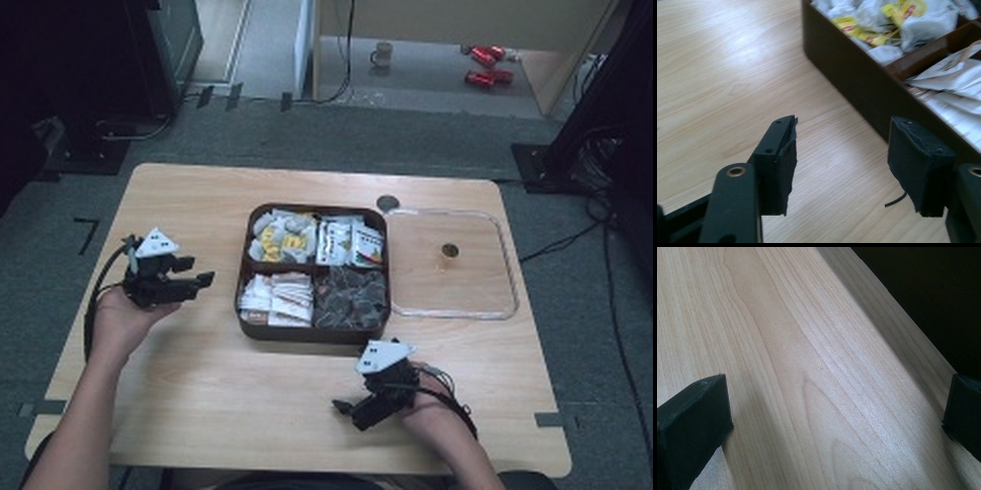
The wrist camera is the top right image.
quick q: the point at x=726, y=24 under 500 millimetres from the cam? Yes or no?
yes
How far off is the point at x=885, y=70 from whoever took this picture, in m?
approx. 0.144 metres
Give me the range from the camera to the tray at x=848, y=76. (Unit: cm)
approx. 18.7 centimetres
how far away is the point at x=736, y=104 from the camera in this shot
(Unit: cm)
approx. 20.3 centimetres
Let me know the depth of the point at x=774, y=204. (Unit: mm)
approx. 76 millimetres
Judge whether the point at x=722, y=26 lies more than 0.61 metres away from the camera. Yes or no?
no
